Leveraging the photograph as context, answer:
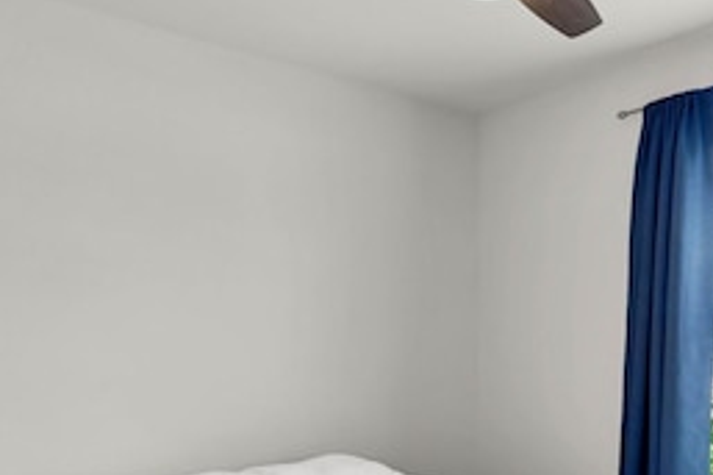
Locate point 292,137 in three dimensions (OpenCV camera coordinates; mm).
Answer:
(-285, -427, 3594)

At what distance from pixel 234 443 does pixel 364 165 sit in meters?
1.48

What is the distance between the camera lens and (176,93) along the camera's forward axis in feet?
10.7

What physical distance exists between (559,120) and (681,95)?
27.2 inches

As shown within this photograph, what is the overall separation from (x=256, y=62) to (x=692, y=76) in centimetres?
185

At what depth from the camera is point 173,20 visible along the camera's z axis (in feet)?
10.5

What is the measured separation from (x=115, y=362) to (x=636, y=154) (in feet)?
7.75

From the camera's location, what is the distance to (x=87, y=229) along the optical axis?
2957 millimetres

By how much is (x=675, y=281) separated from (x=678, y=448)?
67cm

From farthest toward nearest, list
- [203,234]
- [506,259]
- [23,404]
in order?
[506,259] → [203,234] → [23,404]

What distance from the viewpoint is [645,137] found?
3351mm

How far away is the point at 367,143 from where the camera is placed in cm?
386

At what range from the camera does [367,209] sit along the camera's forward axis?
150 inches

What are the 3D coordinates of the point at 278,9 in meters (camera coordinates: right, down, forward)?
(-0.29, -0.84, 3.09)

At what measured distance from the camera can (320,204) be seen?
12.0ft

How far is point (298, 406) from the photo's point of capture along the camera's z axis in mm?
3440

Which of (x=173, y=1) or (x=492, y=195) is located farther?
(x=492, y=195)

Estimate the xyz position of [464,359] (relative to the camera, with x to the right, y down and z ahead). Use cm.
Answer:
(59, 68, 407)

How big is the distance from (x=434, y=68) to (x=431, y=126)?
505mm

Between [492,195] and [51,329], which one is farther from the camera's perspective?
[492,195]

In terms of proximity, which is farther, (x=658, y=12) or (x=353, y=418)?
(x=353, y=418)

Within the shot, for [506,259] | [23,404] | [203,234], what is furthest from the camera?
[506,259]

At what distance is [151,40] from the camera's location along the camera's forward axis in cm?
323
